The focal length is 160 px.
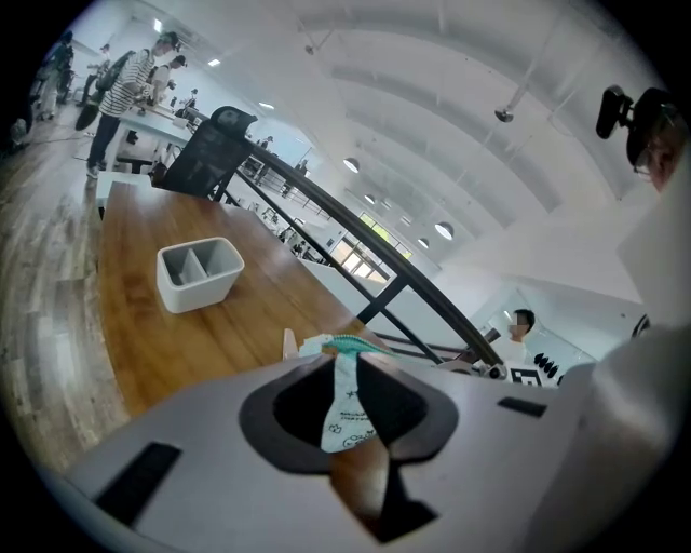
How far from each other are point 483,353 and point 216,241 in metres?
0.959

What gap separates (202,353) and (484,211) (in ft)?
16.983

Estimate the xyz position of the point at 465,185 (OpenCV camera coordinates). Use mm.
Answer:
(2954, -2179, 3162)

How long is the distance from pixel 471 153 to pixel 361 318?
12.860 feet

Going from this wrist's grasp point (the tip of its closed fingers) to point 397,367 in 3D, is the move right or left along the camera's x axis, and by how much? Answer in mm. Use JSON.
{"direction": "right", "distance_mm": 20}

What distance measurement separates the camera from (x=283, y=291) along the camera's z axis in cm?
42.8

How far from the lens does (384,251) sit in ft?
2.115

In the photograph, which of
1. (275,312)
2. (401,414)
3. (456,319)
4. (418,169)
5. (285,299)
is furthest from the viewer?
(418,169)

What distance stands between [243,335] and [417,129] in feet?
15.236

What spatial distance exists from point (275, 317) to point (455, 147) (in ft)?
14.066

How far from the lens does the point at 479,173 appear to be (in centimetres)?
254.4

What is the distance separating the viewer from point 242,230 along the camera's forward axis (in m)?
0.512

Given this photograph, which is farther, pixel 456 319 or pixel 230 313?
pixel 456 319

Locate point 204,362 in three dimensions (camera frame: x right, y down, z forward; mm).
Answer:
(-199, 125, 170)

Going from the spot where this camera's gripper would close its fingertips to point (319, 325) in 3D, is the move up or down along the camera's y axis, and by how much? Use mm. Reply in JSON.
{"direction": "down", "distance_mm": 85}

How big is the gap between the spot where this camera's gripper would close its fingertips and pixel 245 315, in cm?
27.0

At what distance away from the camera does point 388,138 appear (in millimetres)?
3667

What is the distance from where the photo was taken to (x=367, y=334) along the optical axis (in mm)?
558

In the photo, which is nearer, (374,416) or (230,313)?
(374,416)

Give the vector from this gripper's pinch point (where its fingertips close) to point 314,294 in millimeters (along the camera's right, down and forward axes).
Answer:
(-109, 14, 418)

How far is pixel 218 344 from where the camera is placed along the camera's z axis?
20.6 centimetres

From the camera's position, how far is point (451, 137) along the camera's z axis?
2.354 meters

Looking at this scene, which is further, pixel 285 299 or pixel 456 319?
pixel 456 319

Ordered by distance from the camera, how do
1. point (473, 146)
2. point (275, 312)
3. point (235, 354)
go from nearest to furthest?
1. point (235, 354)
2. point (275, 312)
3. point (473, 146)

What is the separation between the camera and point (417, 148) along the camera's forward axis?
3378mm

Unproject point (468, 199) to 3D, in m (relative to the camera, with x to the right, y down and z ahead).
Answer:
(3.191, -1.946, 3.429)

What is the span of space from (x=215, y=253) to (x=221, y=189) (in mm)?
1191
